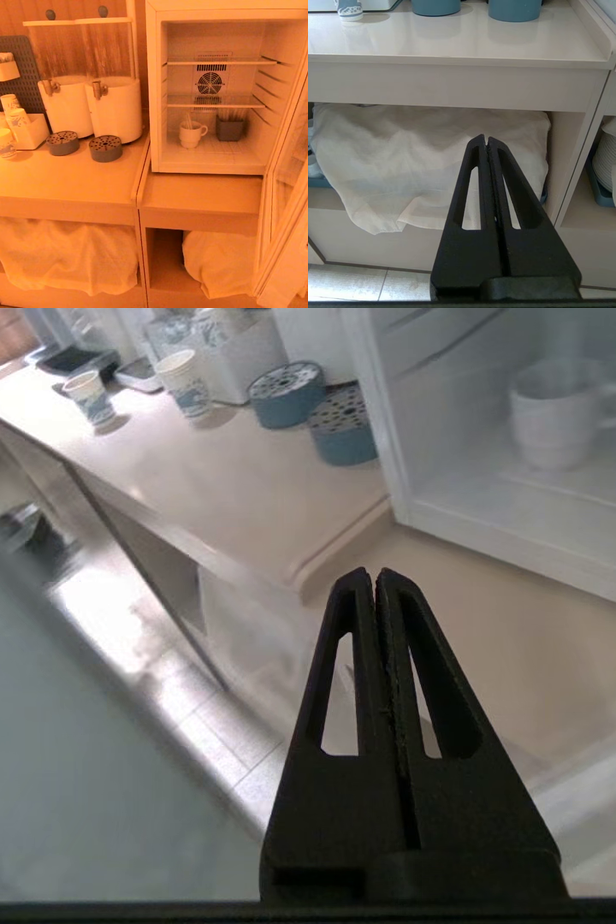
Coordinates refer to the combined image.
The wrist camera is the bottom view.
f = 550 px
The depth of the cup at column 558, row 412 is 45.4 cm.
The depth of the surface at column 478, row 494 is 52.4 cm.
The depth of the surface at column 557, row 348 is 51.0 cm.
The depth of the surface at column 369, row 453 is 71.2 cm.
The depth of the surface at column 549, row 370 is 48.1 cm.
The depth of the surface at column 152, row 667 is 207.7 cm.
